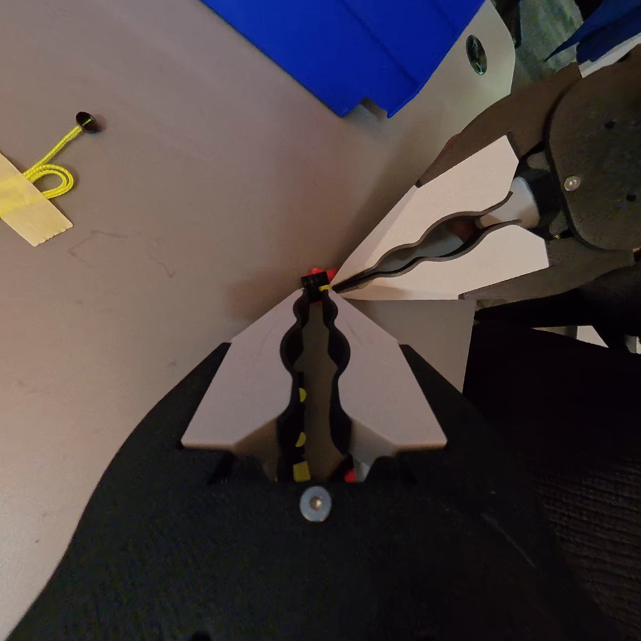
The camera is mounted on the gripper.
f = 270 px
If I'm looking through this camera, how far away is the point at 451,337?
23.2 cm
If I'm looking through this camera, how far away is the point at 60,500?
10.6 cm
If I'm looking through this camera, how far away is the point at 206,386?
7.9 cm
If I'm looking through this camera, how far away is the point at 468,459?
6.1 cm
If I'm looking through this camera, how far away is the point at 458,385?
23.5 cm
